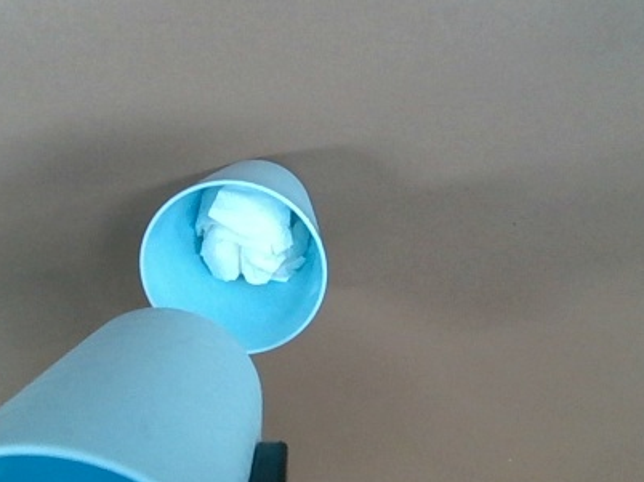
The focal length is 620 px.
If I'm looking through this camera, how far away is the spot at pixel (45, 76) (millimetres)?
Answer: about 304 millimetres
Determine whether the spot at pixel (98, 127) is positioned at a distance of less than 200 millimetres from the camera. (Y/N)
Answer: N
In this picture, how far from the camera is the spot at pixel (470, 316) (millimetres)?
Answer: about 344 millimetres
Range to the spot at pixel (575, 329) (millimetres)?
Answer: about 344 millimetres
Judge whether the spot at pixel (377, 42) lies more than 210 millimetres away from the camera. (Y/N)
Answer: Y
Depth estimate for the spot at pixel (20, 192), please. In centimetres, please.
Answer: about 32.5 centimetres
